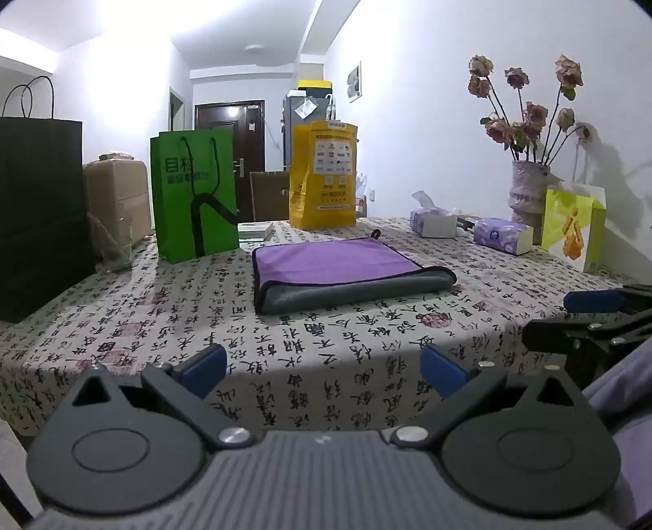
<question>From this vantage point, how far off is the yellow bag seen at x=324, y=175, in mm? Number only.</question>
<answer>801</answer>
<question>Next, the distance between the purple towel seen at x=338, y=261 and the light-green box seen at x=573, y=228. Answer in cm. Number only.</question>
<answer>57.4</answer>
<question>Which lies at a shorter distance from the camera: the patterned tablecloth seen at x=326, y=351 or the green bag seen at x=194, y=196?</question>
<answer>patterned tablecloth</answer>
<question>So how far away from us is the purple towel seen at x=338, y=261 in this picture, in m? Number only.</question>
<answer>0.558</answer>
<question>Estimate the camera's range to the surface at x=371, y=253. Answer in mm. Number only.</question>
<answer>605</answer>
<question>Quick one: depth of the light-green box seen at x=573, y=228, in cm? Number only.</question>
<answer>54.0</answer>
